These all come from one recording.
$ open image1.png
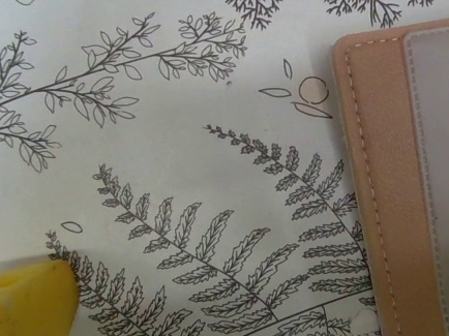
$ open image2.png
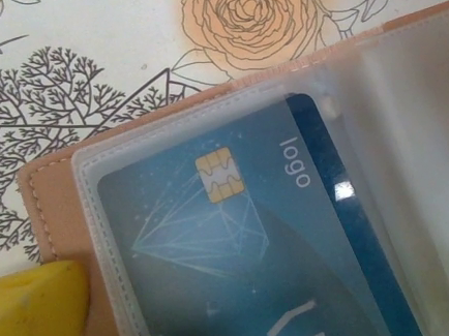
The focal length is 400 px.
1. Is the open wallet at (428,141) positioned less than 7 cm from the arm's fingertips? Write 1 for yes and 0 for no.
1
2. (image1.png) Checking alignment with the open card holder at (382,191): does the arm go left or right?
Right.
